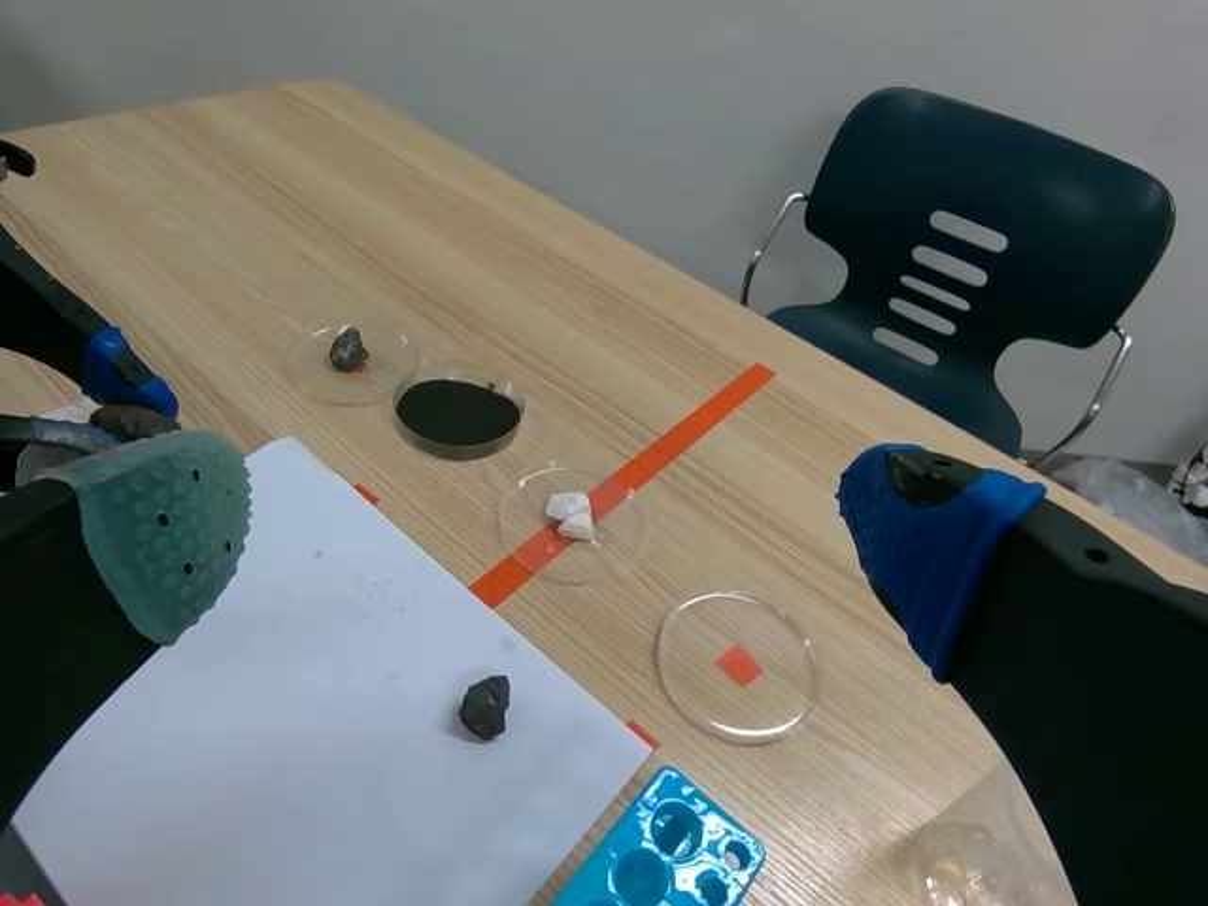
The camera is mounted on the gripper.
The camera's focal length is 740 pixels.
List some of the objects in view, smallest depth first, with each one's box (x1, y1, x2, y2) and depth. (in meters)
- clear plastic container: [15, 445, 87, 487], 0.195 m
- black rock: [89, 404, 181, 444], 0.216 m
- blue plastic tray: [555, 766, 764, 906], 0.272 m
- black rock: [459, 676, 510, 742], 0.353 m
- white paper sheet: [17, 440, 649, 906], 0.354 m
- clear plastic container: [914, 763, 1076, 906], 0.359 m
- clear petri dish: [657, 591, 817, 744], 0.414 m
- white crumpled piece: [557, 512, 595, 542], 0.449 m
- white crumpled piece: [545, 493, 591, 523], 0.457 m
- clear petri dish: [498, 462, 646, 583], 0.461 m
- petri dish with black powder: [394, 364, 525, 461], 0.510 m
- black rock: [328, 327, 370, 372], 0.517 m
- clear petri dish: [287, 319, 419, 406], 0.548 m
- dark green chair: [742, 89, 1174, 466], 1.076 m
- clear plastic bag: [1049, 459, 1208, 564], 1.633 m

